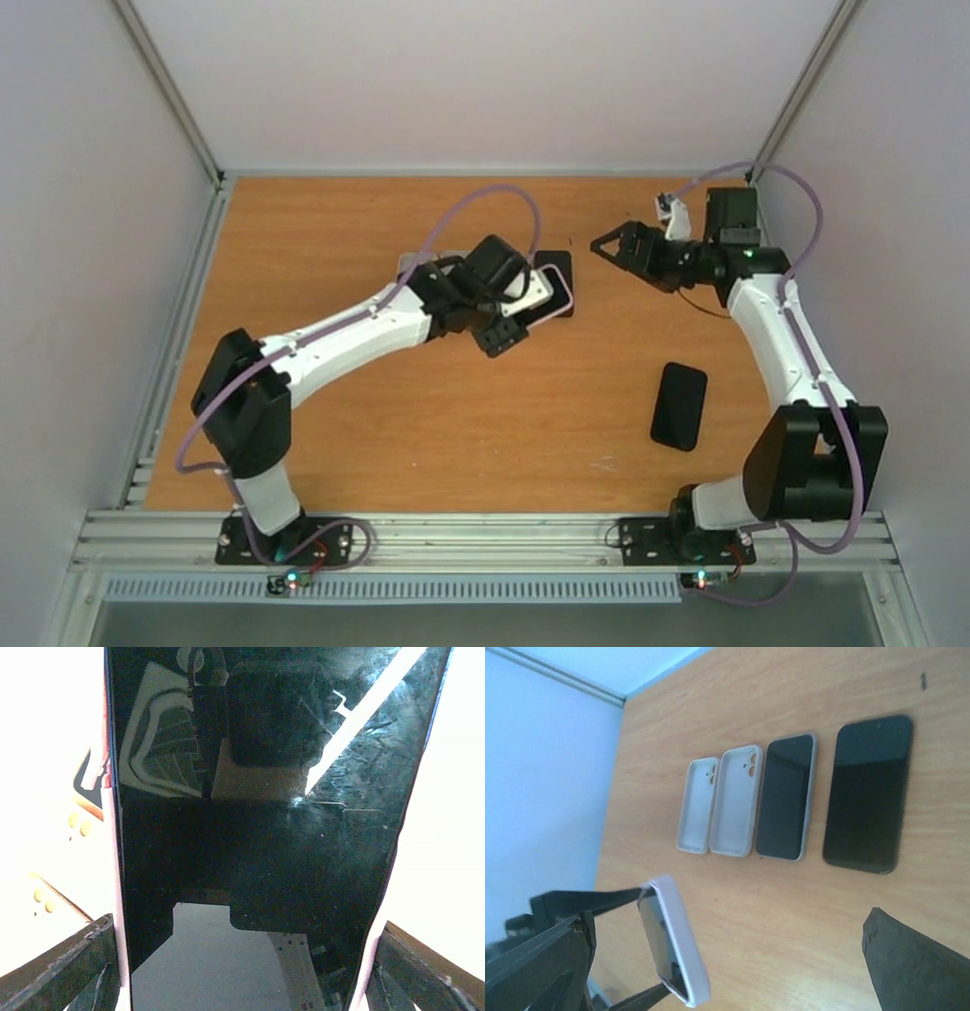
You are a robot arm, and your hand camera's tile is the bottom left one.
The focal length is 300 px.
camera proximity the surface at (473, 731) vs the surface at (374, 886):
The surface at (374, 886).
the surface at (37, 772)–the surface at (18, 826) distance:
6.0 centimeters.
farther one between the surface at (18, 826) and the surface at (444, 874):
The surface at (18, 826).
the surface at (16, 837) depth:
30.6 centimeters.
Euclidean distance the surface at (473, 731) to the surface at (374, 886):
21.1 centimeters.
measured depth of the surface at (78, 780):
29.0 centimeters.
camera-to-surface at (37, 772) distance:
30.7 centimeters.
